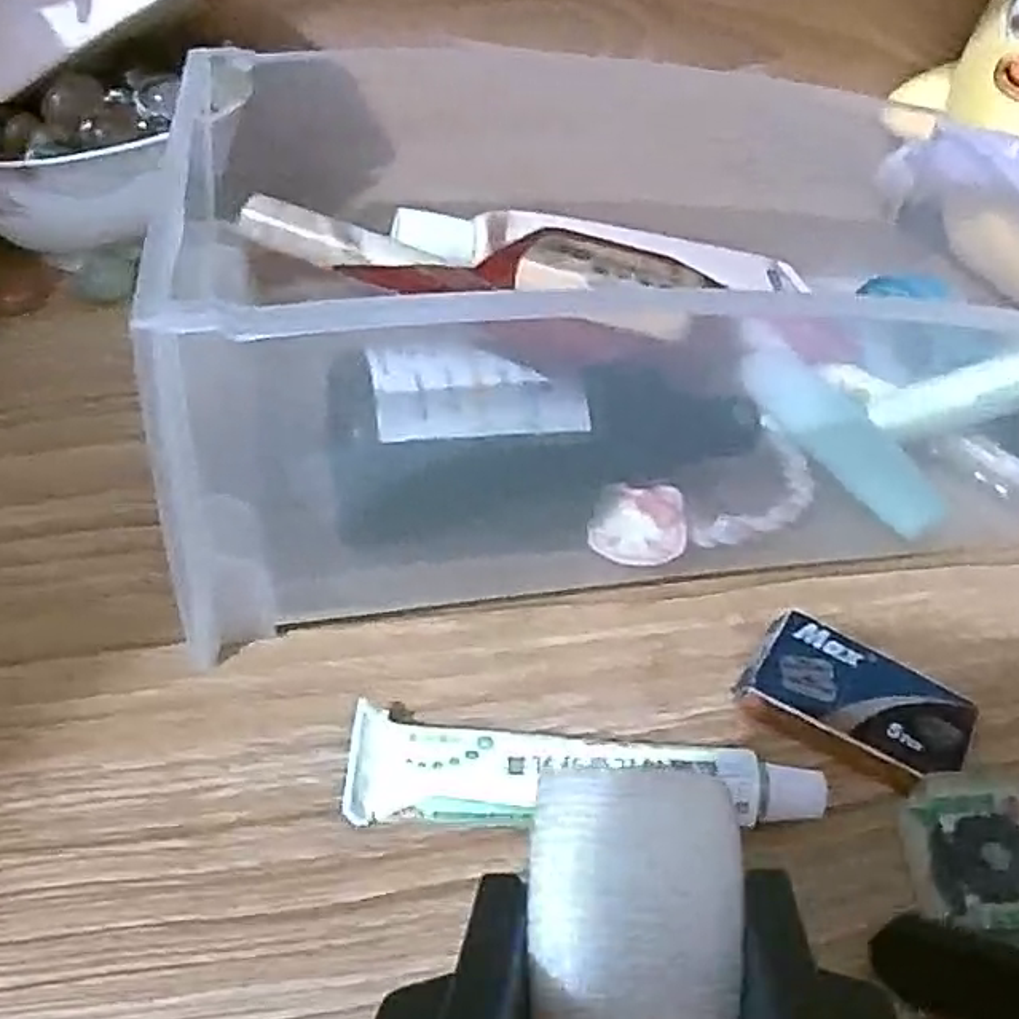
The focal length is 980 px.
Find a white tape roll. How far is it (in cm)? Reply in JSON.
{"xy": [633, 874], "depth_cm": 11.1}
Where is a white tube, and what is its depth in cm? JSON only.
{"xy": [402, 772], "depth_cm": 16.5}
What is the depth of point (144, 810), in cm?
15.9
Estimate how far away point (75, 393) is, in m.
0.230
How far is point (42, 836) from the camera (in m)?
0.150
